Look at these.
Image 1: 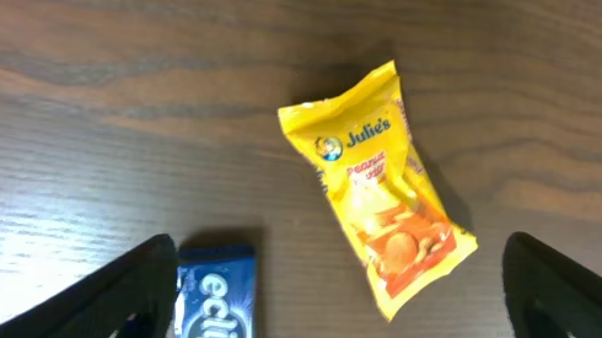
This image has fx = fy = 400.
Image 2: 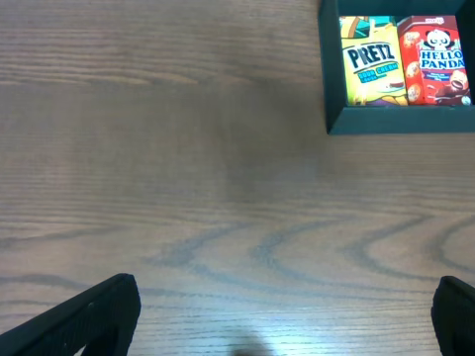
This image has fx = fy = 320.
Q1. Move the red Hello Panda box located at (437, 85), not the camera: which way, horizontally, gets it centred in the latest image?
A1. Left

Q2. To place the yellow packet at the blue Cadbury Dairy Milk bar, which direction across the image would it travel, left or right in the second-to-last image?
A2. Left

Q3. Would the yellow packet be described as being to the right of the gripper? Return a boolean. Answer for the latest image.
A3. True

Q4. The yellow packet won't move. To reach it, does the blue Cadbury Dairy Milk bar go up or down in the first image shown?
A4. Up

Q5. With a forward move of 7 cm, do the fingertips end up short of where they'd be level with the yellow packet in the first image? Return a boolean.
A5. True

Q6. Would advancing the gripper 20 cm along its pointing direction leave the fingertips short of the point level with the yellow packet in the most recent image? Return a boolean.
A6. True

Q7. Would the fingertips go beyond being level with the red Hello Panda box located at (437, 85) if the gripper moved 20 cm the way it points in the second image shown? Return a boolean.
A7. False

